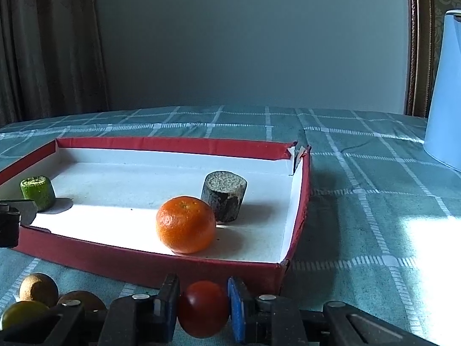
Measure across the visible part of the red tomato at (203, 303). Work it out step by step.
True size ~ 2.3 cm
Opposite edges: (203, 280), (203, 338)
Apparent size = 338 - 280 = 58 px
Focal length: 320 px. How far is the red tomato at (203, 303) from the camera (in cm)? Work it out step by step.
Depth = focal length * true size / apparent size = 320 * 2.3 / 58 = 12.7 cm
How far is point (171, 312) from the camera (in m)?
0.101
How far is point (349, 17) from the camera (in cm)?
81.4
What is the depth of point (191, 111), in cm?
60.9
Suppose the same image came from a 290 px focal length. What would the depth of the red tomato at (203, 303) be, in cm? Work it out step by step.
Depth = focal length * true size / apparent size = 290 * 2.3 / 58 = 11.5 cm
